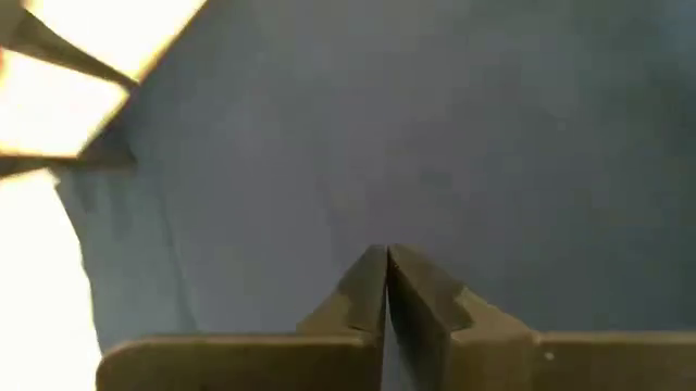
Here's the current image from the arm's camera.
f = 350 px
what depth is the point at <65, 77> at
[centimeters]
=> 28.9 centimeters
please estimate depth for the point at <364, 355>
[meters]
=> 0.034 meters
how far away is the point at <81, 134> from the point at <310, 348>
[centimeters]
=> 32.4 centimeters
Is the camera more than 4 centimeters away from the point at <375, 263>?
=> Yes
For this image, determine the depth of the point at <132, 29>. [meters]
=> 0.240 meters
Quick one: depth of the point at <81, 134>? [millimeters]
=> 274 millimeters
